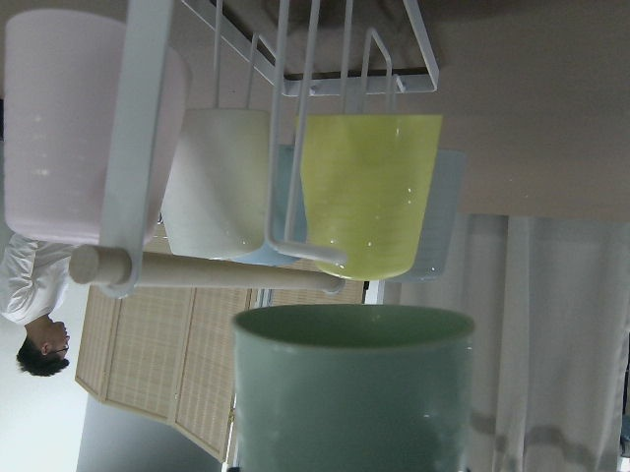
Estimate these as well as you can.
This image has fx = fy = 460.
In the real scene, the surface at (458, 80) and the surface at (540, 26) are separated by 8.8 cm, point to point.
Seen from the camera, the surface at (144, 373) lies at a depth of 200.6 cm.
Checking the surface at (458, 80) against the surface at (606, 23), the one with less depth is the surface at (606, 23).
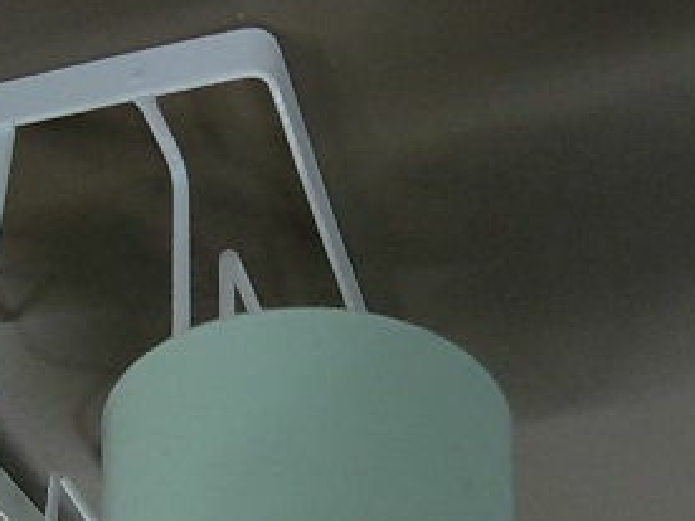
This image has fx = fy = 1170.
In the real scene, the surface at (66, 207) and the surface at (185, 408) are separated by 10.9 cm, point to point.
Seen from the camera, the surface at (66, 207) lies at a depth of 27.5 cm.
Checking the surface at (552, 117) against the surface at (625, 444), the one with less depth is the surface at (552, 117).
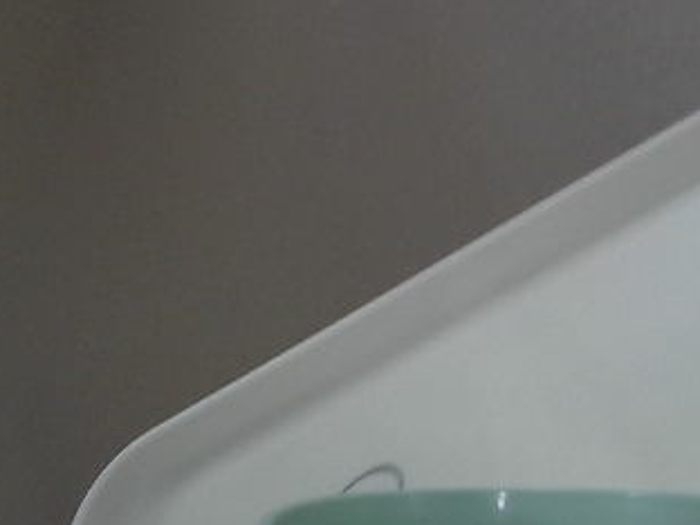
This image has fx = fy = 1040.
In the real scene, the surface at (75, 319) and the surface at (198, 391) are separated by 5.6 cm, point to point.
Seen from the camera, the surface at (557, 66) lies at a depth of 30.5 cm.
